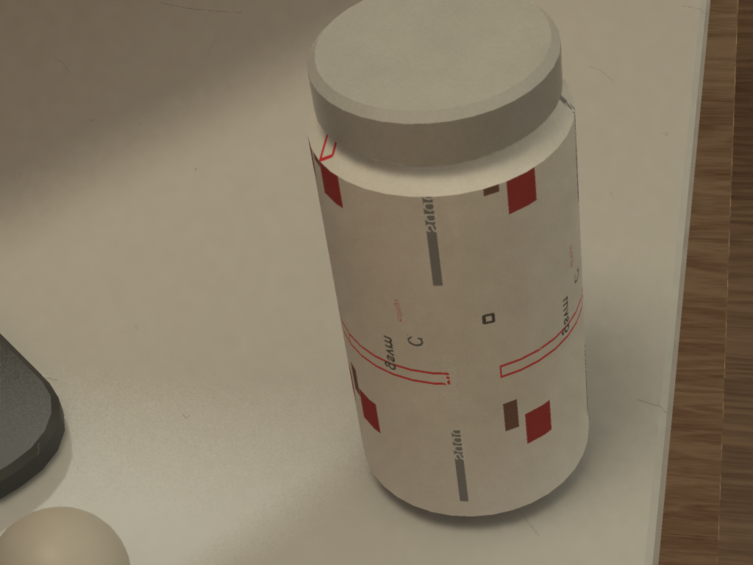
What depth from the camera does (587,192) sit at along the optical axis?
20.75 inches

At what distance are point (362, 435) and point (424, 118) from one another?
0.121 m

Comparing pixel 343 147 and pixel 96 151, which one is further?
pixel 96 151

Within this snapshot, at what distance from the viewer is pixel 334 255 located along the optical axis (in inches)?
15.10

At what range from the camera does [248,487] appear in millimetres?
444

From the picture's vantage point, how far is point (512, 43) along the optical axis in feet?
1.166

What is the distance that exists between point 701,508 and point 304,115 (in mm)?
484

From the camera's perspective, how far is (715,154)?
30.98 inches

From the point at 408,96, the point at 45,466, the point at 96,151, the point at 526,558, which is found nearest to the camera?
the point at 408,96

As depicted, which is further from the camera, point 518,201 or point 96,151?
point 96,151

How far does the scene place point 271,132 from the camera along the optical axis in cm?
57.6

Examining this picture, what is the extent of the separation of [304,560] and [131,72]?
0.264 metres

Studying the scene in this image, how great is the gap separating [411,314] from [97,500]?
126 mm

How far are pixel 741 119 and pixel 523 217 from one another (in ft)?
5.232

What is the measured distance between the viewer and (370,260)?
0.369m

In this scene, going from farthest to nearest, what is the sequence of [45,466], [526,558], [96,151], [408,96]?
[96,151], [45,466], [526,558], [408,96]

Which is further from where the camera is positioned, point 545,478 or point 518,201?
point 545,478

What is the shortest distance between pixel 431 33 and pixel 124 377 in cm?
17.5

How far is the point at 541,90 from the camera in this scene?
347 mm

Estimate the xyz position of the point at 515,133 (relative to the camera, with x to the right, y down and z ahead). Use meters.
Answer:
(0.031, -0.033, 0.347)

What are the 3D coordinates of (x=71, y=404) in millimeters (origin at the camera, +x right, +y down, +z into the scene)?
(-93, 37, 478)

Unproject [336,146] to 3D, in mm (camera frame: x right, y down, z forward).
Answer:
(-9, -31, 361)

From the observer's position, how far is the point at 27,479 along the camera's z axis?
0.453 m
